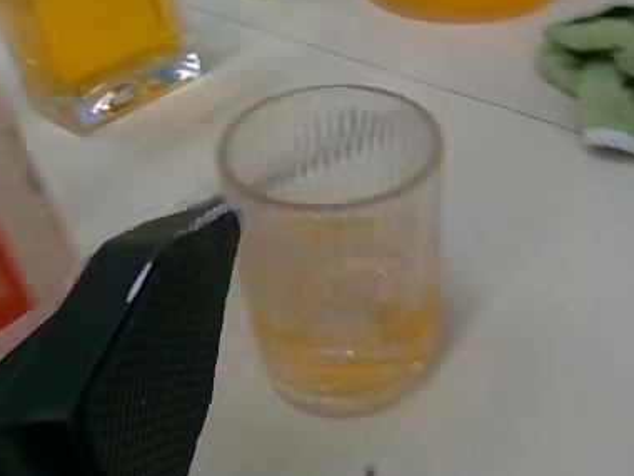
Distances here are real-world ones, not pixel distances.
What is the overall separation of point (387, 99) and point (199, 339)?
0.464ft

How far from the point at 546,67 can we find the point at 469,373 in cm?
22.4

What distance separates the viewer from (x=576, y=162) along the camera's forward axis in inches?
12.90

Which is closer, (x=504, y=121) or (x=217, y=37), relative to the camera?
(x=504, y=121)

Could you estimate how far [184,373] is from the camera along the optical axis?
0.269 ft

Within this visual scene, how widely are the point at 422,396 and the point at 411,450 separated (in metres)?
0.021

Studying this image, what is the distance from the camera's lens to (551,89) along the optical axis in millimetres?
382

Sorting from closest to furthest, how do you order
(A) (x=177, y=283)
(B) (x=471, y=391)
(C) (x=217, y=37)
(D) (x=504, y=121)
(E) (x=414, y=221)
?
1. (A) (x=177, y=283)
2. (E) (x=414, y=221)
3. (B) (x=471, y=391)
4. (D) (x=504, y=121)
5. (C) (x=217, y=37)

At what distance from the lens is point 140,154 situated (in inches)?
14.45

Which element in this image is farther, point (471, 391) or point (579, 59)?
point (579, 59)

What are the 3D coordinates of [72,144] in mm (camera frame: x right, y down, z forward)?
(-135, -53, 379)

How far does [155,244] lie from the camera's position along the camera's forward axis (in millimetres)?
76

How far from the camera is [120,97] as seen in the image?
1.281 feet

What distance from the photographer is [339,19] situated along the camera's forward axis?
48.5cm

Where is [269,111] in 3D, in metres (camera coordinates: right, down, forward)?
(-0.015, -0.042, 0.217)

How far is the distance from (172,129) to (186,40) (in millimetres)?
68

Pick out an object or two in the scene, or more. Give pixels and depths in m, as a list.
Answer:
- square bottle (85,4): 0.353 m

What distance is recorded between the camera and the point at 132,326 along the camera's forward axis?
6.8 centimetres
